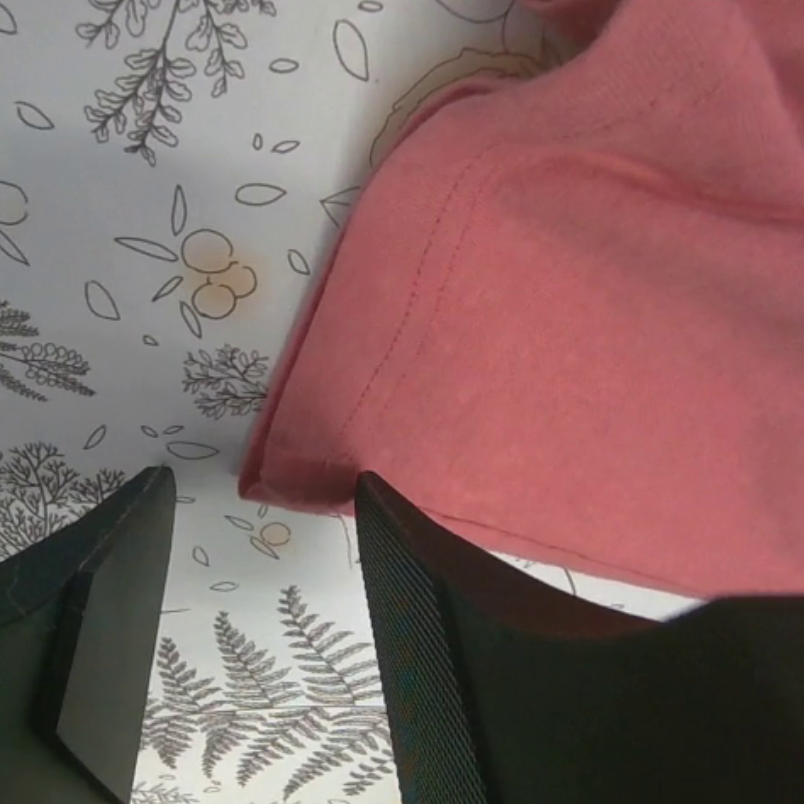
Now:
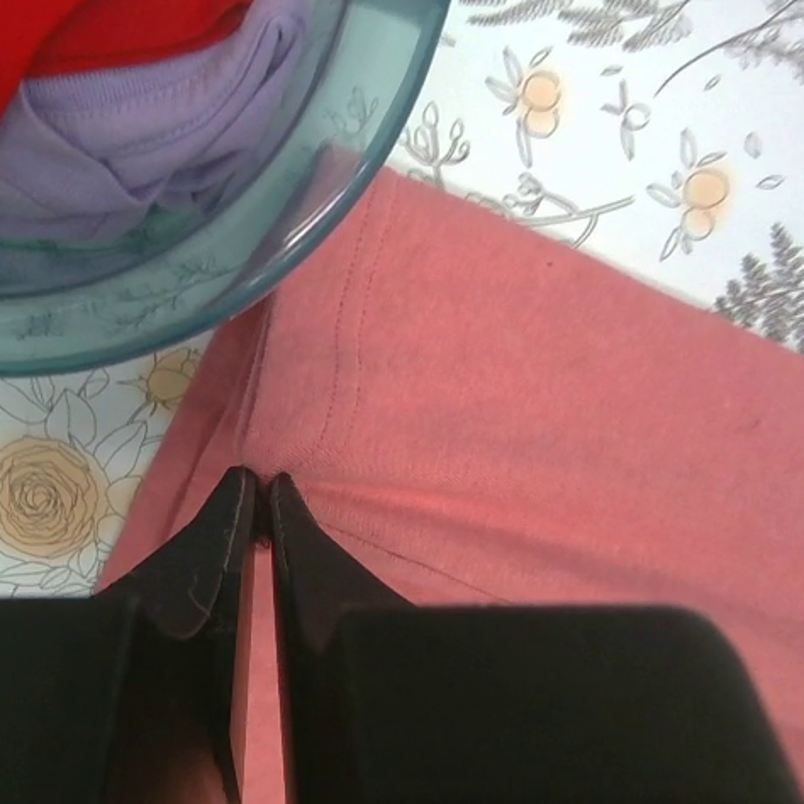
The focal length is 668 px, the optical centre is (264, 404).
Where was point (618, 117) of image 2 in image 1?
out of view
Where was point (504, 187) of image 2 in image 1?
out of view
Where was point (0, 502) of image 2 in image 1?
out of view
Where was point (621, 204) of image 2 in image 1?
out of view
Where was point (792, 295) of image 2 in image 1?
out of view
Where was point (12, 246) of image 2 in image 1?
out of view
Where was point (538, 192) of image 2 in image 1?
out of view
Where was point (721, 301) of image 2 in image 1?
out of view
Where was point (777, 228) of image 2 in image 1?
out of view
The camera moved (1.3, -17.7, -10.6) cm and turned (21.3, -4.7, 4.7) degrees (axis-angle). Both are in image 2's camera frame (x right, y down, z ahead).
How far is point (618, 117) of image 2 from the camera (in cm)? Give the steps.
Match in image 1: out of view, so can't triangulate
Depth by eye: about 18.8 cm
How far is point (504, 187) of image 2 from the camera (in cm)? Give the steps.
Match in image 1: out of view, so can't triangulate
Depth by eye: about 19.0 cm
